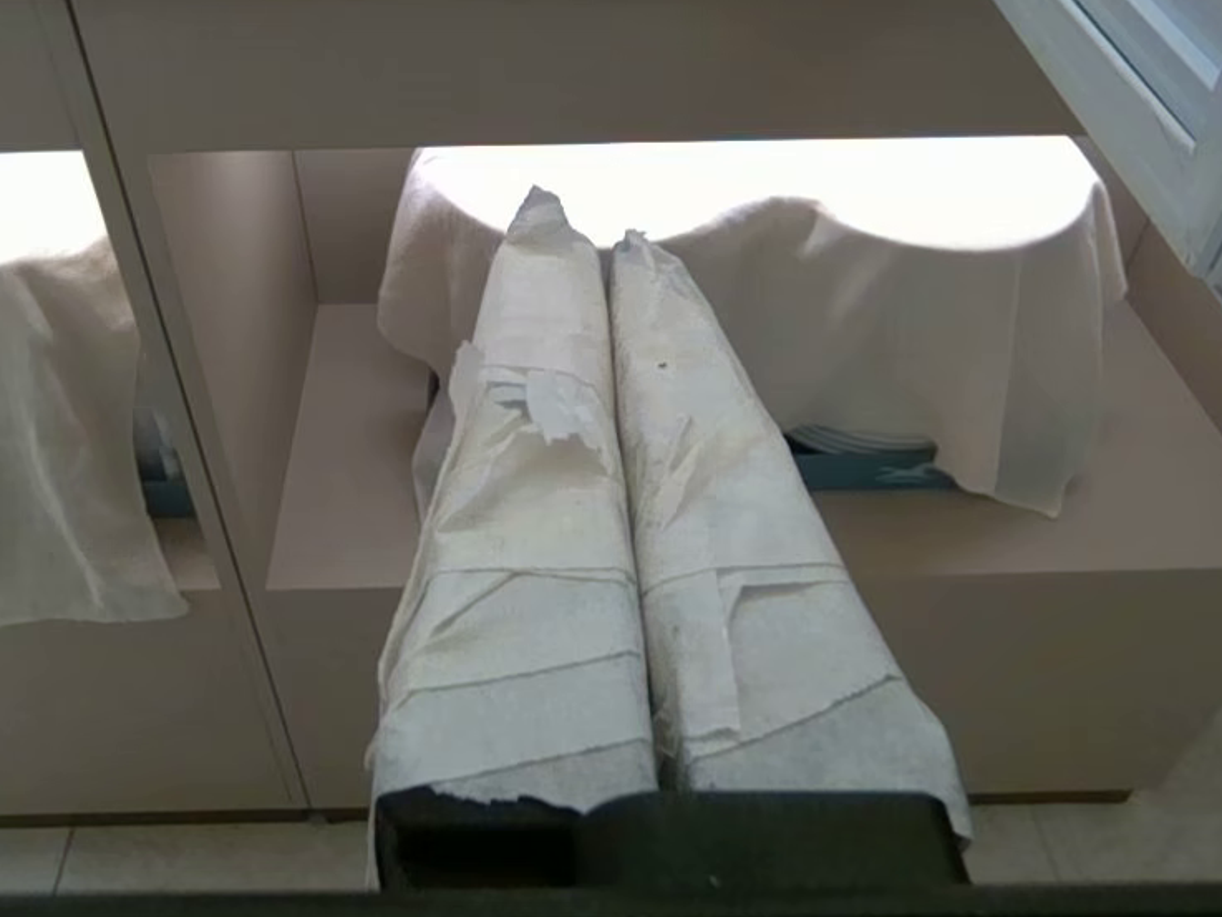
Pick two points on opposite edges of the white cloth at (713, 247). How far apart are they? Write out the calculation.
True size ~ 53.2 cm
Edges: (407, 177), (1100, 336)
Size in the image = sqrt((1100 - 407)**2 + (336 - 177)**2) = 711 px
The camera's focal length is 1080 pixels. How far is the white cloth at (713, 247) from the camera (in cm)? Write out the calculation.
Distance from the camera = focal length * true size / size in the image = 1080 * 53.2 / 711 = 80.8 cm
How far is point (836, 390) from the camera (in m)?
0.812
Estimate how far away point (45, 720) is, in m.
0.950
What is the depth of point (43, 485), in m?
0.801
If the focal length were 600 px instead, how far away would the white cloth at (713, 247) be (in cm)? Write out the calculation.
Distance from the camera = focal length * true size / size in the image = 600 * 53.2 / 711 = 44.9 cm
